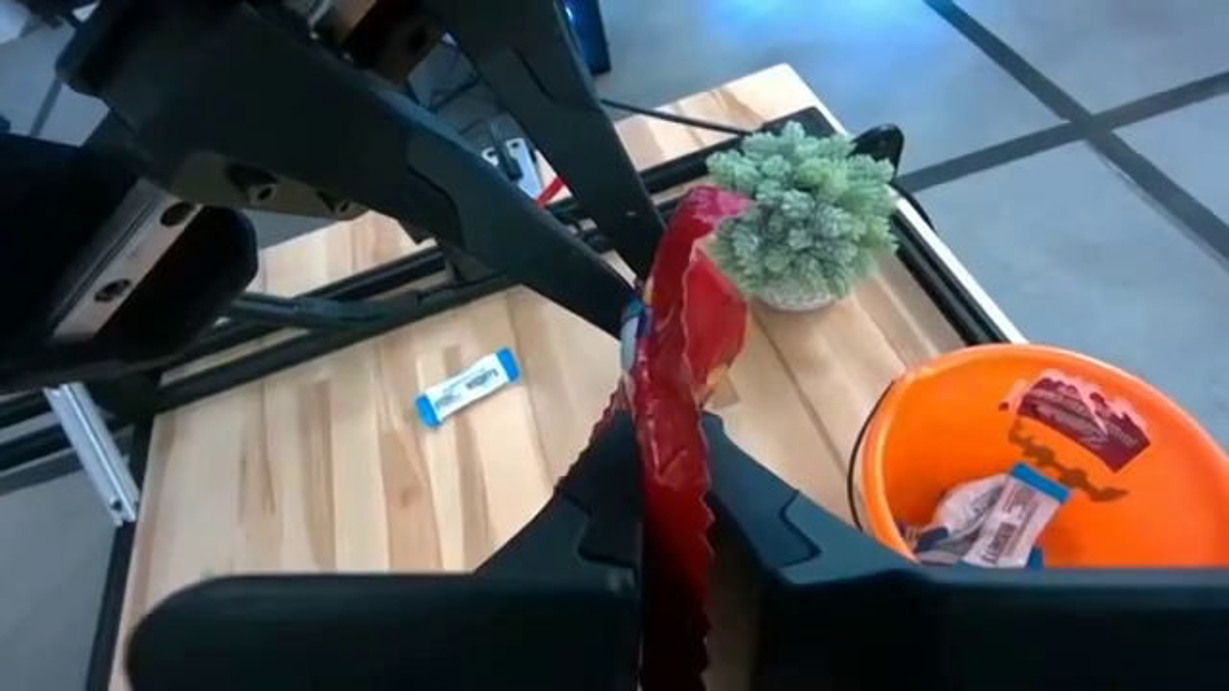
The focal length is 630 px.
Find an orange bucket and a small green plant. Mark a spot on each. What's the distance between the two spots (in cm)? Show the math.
Orange bucket: at (999, 478), depth ≈ 40.7 cm
Small green plant: at (795, 208), depth ≈ 44.4 cm
Gap in the image plane ≈ 22.2 cm
Depth gap = 44.4 − 40.7 = 3.7 cm
Total distance = √(gap in the image plane² + depth gap²) = √(22.2² + 3.7²) = 22.5 cm
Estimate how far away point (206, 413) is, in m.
0.62
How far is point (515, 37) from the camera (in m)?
0.09
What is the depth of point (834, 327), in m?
0.54
